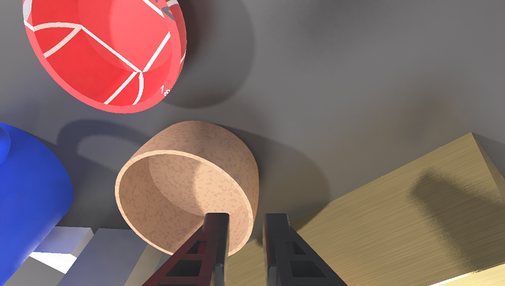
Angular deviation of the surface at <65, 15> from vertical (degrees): 24
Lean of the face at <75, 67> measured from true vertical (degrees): 15
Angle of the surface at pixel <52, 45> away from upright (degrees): 11
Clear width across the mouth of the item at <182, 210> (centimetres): 7.1
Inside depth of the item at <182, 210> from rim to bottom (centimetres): 3.1
